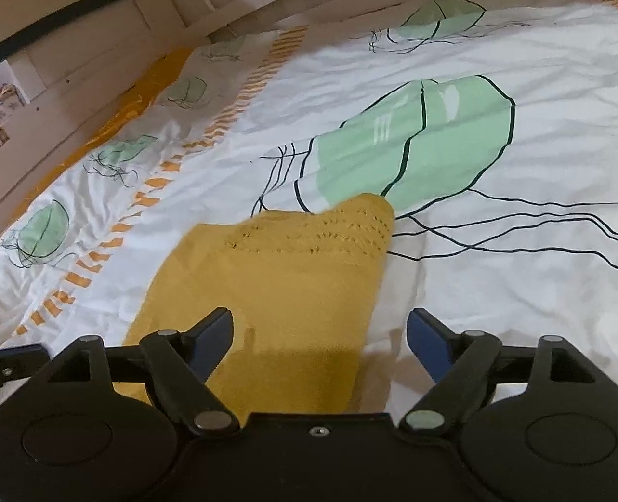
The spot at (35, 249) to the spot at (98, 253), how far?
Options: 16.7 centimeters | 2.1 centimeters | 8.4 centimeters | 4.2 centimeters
16.7 centimeters
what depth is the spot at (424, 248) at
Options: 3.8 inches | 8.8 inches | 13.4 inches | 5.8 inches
8.8 inches
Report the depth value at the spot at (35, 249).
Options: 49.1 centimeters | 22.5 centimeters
49.1 centimeters
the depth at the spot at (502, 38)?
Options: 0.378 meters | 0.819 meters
0.378 meters
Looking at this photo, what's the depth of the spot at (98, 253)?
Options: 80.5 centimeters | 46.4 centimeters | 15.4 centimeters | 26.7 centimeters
46.4 centimeters
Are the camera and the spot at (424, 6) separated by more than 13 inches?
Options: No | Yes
Yes
